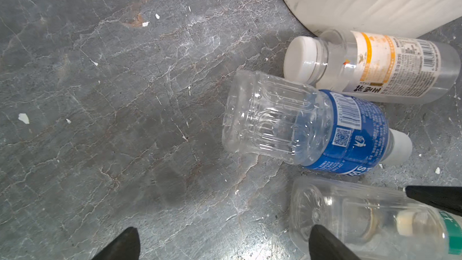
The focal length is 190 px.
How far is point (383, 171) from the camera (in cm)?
20.8
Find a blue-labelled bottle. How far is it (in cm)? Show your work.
Position in the image: (322, 130)
Endpoints: (310, 168), (327, 90)
Span in pixels = sqrt((327 - 310)^2 + (168 - 90)^2) = 80 px
True span ≈ 5.9 cm
Distance = focal length * true span / span in pixels = 190 * 5.9 / 80 = 14.0 cm
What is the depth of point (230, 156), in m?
0.184
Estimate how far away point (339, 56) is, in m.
0.154
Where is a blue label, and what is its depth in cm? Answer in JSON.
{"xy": [355, 150], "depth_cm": 13.7}
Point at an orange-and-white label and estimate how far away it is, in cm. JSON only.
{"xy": [398, 66], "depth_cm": 15.9}
